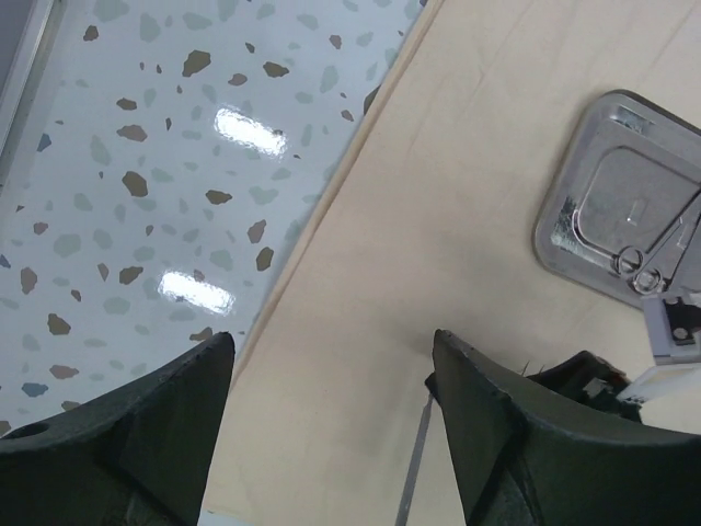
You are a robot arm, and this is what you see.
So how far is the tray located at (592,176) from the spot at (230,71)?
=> roughly 0.313 m
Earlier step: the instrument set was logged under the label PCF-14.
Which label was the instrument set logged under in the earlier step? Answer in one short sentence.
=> The instrument set was logged under the label PCF-14.
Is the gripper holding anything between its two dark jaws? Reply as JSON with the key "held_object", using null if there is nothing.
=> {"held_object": null}
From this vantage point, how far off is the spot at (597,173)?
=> roughly 0.371 m
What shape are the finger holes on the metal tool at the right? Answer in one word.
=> Round
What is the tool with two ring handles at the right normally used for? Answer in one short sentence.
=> A tool with ring handles like this is normally used for gripping or cutting things.
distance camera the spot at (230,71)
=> roughly 0.320 m
